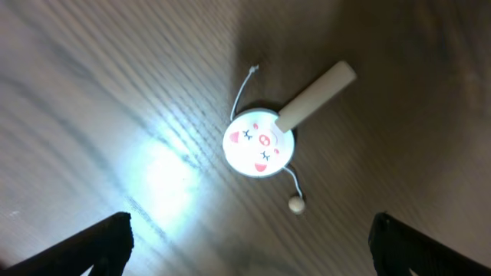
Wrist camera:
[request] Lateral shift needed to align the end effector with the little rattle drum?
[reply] Estimate: 0.3 inches to the right.
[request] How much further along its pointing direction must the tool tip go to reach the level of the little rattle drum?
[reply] 3.4 inches.
